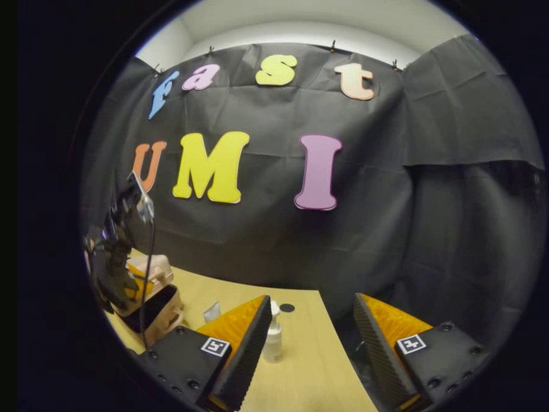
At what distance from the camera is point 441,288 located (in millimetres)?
477

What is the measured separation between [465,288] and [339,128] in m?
0.787

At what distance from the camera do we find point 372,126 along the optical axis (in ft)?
2.211

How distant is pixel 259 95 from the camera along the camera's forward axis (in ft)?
2.341

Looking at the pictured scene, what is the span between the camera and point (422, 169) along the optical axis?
2.164ft

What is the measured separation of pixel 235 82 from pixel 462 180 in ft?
3.242

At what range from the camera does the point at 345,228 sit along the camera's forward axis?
717mm

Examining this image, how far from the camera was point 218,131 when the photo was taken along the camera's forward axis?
2.437ft

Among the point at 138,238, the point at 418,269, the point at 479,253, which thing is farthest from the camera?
the point at 138,238

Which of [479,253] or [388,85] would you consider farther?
[388,85]

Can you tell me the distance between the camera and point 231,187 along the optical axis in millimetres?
752

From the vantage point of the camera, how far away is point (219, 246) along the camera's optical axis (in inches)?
30.66

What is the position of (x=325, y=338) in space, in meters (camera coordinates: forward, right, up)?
(0.459, 0.133, -0.440)

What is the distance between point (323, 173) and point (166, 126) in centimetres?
71.9

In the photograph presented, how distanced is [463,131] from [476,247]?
17.73 inches

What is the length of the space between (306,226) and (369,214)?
248mm

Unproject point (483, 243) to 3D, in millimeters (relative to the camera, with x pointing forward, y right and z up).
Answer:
(347, 615, -107)

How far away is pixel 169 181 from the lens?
772 millimetres

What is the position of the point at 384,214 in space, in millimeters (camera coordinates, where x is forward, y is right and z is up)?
(705, 427, -31)

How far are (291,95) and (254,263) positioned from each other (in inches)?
30.39

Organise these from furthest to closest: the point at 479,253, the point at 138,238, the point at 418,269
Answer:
the point at 138,238
the point at 418,269
the point at 479,253

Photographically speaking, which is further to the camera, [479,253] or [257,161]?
[257,161]

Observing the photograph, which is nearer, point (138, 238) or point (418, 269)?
point (418, 269)
